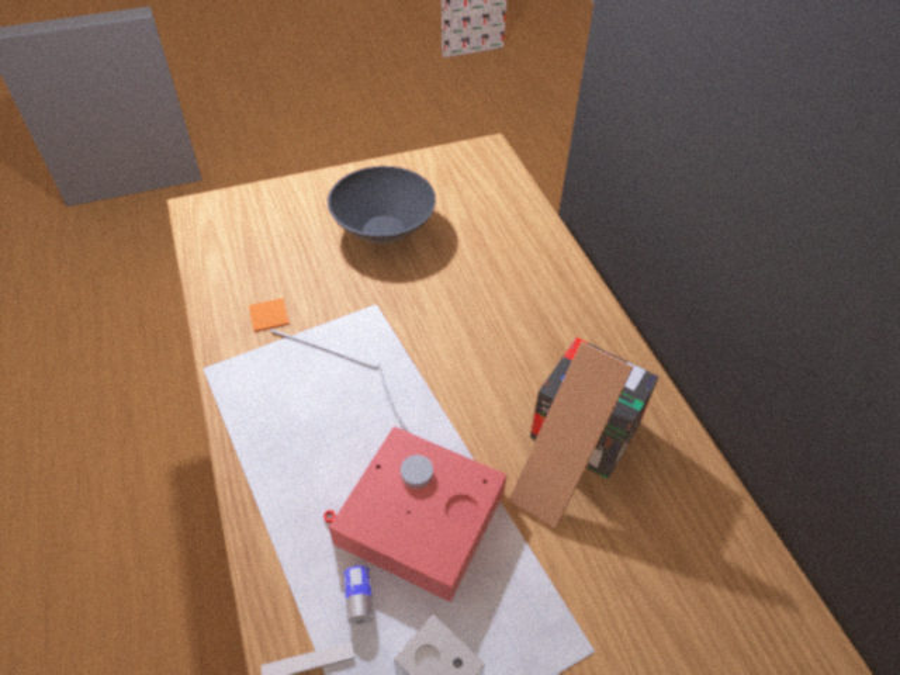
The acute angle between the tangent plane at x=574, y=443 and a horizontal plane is 49°.
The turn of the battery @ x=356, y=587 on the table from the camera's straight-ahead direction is 10°.
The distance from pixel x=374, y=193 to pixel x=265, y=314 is 266mm.
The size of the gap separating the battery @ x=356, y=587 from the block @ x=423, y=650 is 57mm.
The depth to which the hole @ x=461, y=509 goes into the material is 5mm.
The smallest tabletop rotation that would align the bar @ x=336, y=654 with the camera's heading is 74°.
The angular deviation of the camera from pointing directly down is 40°.
